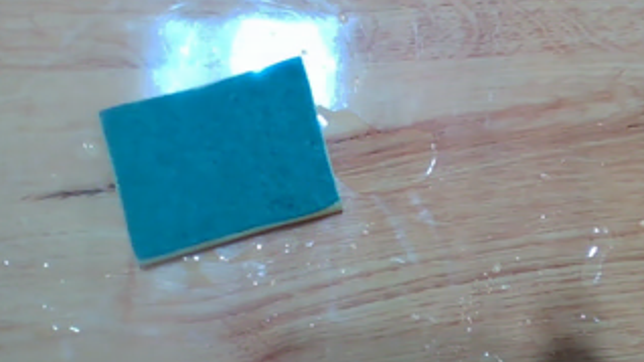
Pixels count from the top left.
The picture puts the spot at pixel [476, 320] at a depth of 0.429m.
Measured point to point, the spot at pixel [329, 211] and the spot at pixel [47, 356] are 0.148m apart.
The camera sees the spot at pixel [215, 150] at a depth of 0.401m.
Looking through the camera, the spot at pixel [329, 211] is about 0.418m away.
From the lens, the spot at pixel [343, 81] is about 0.429m away.
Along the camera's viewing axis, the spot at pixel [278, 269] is 0.425m out.
